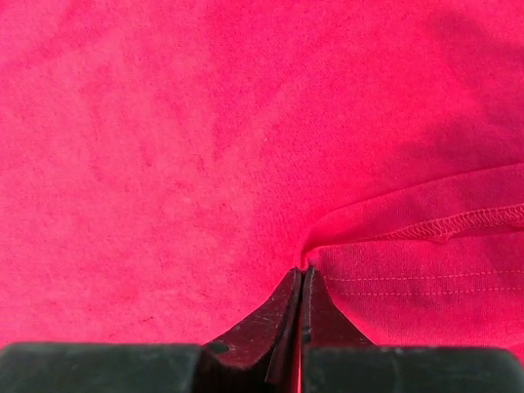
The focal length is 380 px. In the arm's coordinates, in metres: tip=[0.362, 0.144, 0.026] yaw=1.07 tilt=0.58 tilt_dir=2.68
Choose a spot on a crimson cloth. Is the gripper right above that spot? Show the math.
Crimson cloth: pixel (422, 150)
Where the gripper would land: (306, 266)
Gap right in the picture ≈ 0.045 m
Gap up in the picture ≈ 0.047 m
Picture right, in the arm's axes = (cos(yaw), sin(yaw)) = (cos(1.07), sin(1.07)) = (0.480, 0.877)
Picture up, in the arm's axes = (-sin(yaw), cos(yaw)) = (-0.877, 0.480)
Move = gap right * picture right + gap up * picture up = 0.045 * (0.480, 0.877) + 0.047 * (-0.877, 0.480) = (-0.020, 0.062) m
Target = tip + move = (0.362, 0.144) + (-0.020, 0.062) = (0.342, 0.206) m
Distance to move = sqrt((-0.020)^2 + 0.062^2) = 0.065 m
Lined up (within 0.02 m)? 0.065 >= 0.02, so no
